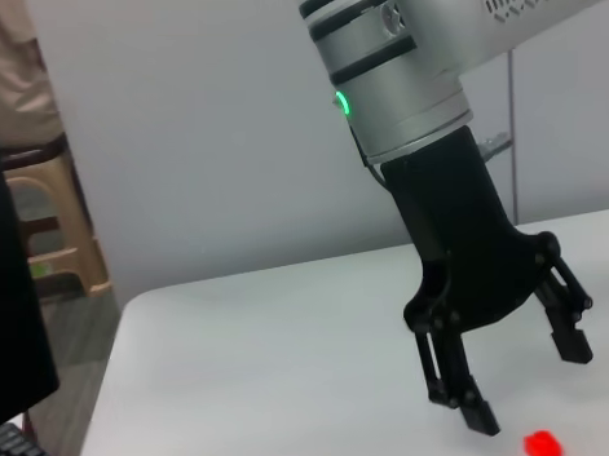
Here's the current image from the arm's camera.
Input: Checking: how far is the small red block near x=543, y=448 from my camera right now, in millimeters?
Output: The z-distance from the camera to the small red block near x=543, y=448 is 439 millimeters.
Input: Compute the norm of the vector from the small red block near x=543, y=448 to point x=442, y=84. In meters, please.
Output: The segment joining the small red block near x=543, y=448 and point x=442, y=84 has a length of 0.219 meters.
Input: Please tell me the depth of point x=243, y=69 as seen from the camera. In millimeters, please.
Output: Seen from the camera, point x=243, y=69 lies at a depth of 676 millimeters.
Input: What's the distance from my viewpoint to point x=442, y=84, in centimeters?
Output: In camera coordinates, point x=442, y=84 has a depth of 36.2 centimeters.
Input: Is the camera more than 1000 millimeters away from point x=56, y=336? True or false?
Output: True
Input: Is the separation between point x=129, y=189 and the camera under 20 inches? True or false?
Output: False
